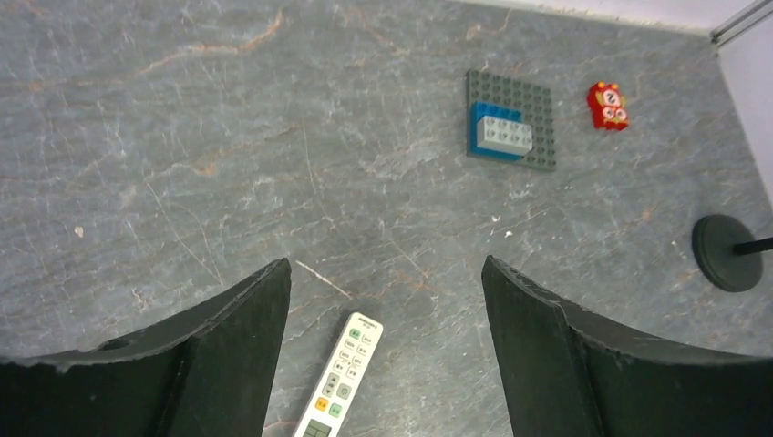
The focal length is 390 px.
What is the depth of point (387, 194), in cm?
45.7
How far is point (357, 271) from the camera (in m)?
0.423
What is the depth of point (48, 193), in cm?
36.5
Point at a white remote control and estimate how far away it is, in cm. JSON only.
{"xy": [334, 393], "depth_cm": 36.6}
